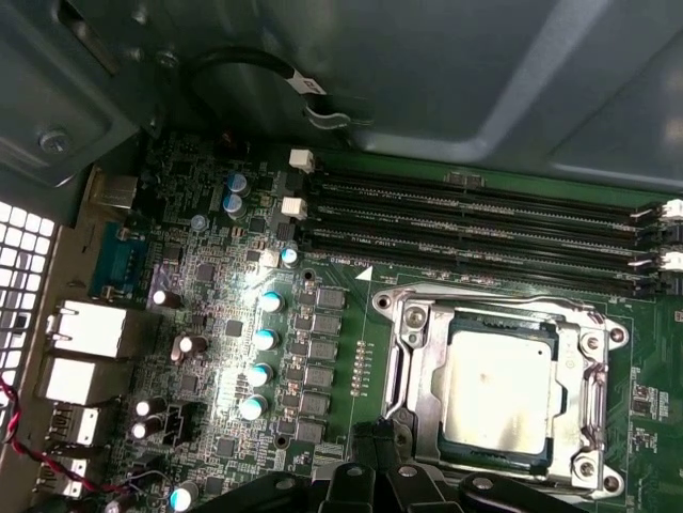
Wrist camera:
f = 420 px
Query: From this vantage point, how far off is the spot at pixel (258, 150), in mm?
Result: 186 millimeters
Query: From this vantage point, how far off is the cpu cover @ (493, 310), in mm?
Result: 169 millimeters
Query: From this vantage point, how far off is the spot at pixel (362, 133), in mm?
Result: 178 millimeters
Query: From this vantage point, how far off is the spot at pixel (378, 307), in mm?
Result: 172 millimeters
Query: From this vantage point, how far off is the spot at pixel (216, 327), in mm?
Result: 173 millimeters
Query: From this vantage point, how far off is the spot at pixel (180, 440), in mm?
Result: 158 millimeters
